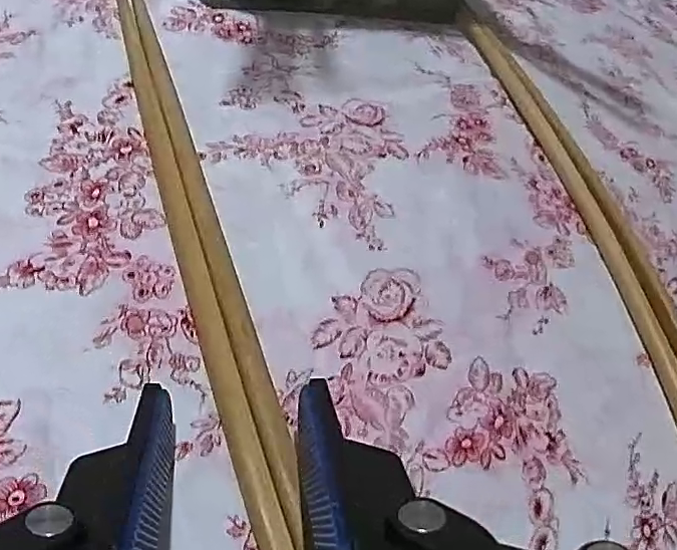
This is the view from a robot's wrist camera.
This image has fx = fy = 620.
Question: So how much further back is the spot at (x=127, y=414) than the spot at (x=409, y=541), then, in inches?
Answer: 2.1

Question: Is it the case that the spot at (x=431, y=303) is closer to the camera than the spot at (x=386, y=133)?
Answer: yes

Question: Report the depth value at the spot at (x=231, y=157). I need it in inches.
Answer: 7.5

Question: What depth does the camera see the spot at (x=408, y=395) at, in inches?
Answer: 6.2

Question: Looking at this photo, what's the depth of the spot at (x=181, y=447), in inches?
Answer: 5.2

Question: What is the true 3D distance from the spot at (x=181, y=447) to the spot at (x=386, y=133), in inches?
Answer: 5.3

